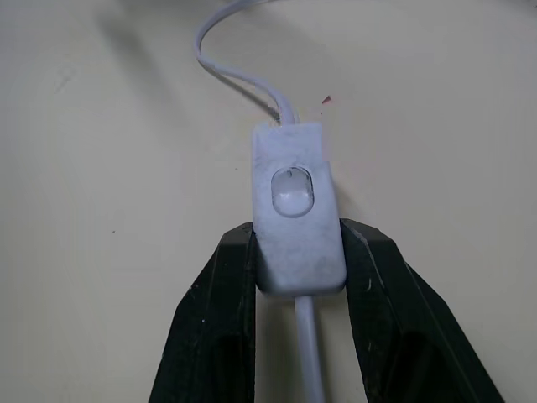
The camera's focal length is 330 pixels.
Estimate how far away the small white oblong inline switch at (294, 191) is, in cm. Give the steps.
True size ≈ 1.1 cm
Edges: (272, 194), (312, 189)
Size in the image = √((312 - 272)² + (194 - 189)²) = 40 px
Distance = focal length × true size / size in the image = 330 × 1.1 / 40 = 9.1 cm
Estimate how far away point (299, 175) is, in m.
0.096
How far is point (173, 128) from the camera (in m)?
0.168
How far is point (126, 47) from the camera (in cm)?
21.6
